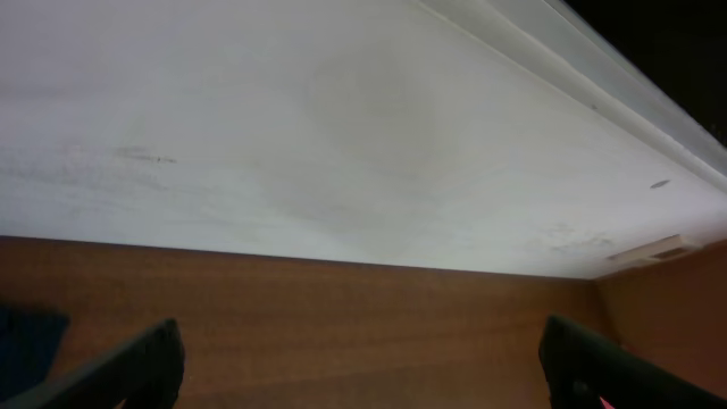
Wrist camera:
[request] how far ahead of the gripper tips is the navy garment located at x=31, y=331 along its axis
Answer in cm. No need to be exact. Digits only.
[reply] 15
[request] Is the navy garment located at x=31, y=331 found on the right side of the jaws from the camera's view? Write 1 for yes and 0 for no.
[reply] 0
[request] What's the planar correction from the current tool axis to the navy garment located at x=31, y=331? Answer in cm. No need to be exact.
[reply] left: 27, down: 15
